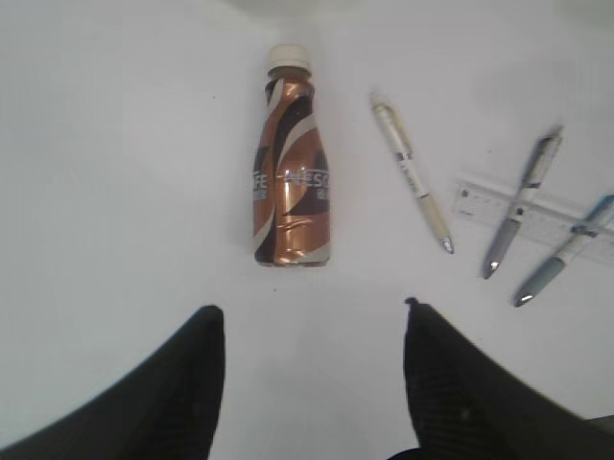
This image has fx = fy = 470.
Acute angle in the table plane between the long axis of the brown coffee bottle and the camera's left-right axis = 89°
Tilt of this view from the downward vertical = 8°
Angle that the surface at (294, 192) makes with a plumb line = 86°
